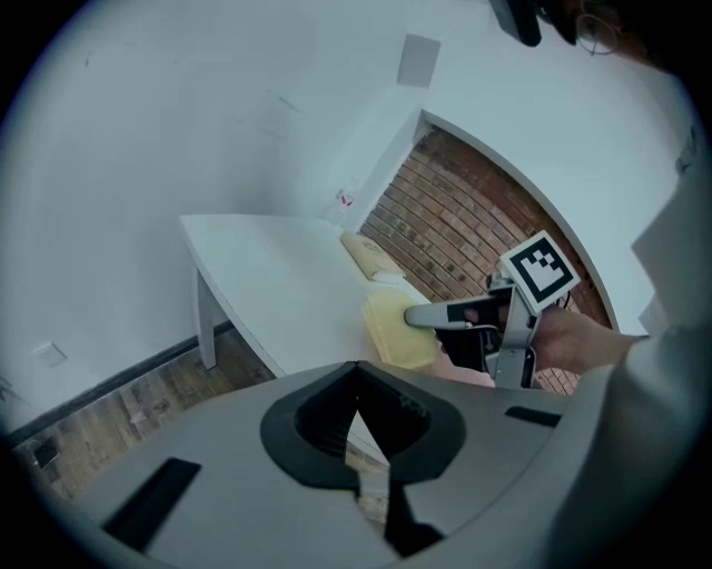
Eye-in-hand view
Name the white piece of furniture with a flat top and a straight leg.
A table
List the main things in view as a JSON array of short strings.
["white table", "yellow folded item", "tan packet", "clear bottle", "hand-held gripper", "black and white square marker", "person's hand", "brick surface", "wooden floor", "white wall"]
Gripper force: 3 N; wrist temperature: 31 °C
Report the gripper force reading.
The gripper force is 3 N.
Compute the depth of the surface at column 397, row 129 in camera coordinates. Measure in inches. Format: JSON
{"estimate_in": 21.3}
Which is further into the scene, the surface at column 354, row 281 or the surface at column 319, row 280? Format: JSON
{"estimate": "surface at column 354, row 281"}
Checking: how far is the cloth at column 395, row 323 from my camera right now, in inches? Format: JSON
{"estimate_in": 8.7}
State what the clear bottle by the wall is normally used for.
Holding drinks or other liquids
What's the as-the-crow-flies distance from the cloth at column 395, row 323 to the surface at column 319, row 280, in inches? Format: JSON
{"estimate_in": 8.0}
